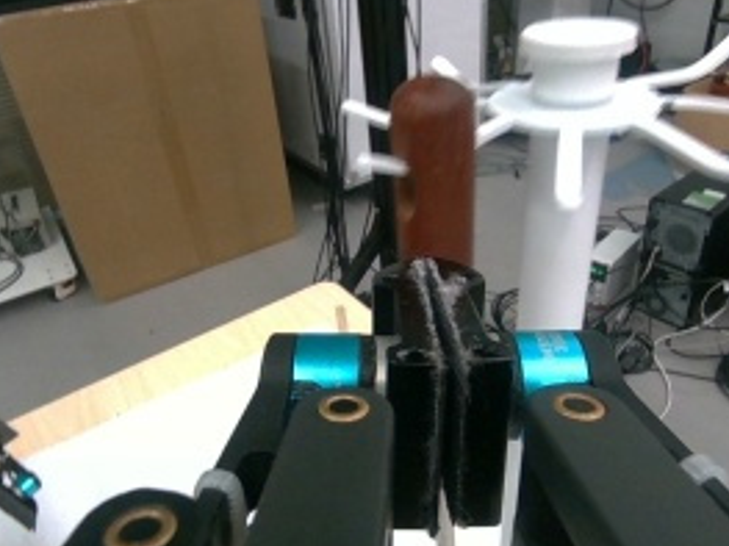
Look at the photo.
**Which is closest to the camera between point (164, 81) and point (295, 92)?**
point (164, 81)

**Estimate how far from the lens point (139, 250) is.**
~2.0 meters

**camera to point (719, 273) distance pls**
~1.6 meters

